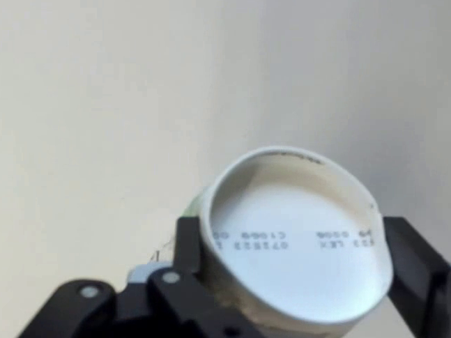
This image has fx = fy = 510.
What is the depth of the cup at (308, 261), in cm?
14.9
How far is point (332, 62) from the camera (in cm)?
27.9
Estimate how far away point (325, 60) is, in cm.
27.8
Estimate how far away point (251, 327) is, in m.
0.097
